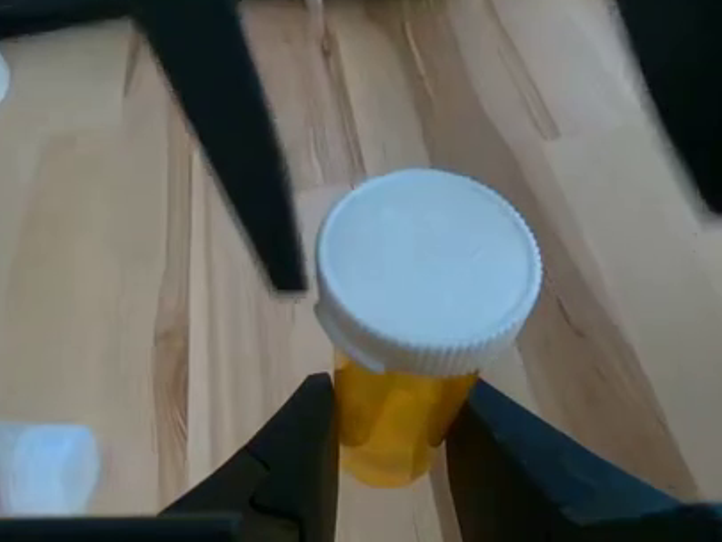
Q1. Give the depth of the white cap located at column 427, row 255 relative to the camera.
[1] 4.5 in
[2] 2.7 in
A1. 2

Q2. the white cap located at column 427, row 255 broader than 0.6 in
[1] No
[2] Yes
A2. 2

